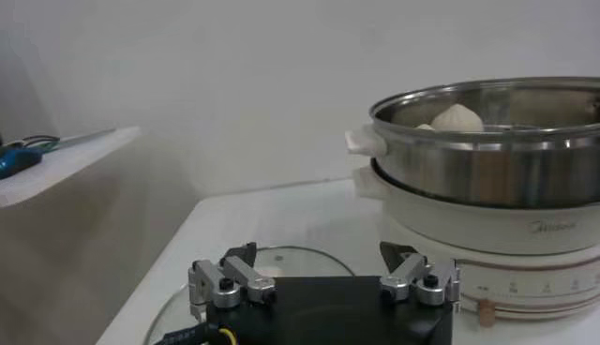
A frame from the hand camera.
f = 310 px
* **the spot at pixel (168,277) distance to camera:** 0.502 meters
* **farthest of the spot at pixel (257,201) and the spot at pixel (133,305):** the spot at pixel (257,201)
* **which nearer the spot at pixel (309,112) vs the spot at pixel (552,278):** the spot at pixel (552,278)
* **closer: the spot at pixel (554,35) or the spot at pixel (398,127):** the spot at pixel (398,127)
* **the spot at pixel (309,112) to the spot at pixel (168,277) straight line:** 0.435 meters
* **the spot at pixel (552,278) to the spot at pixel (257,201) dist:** 0.545 meters
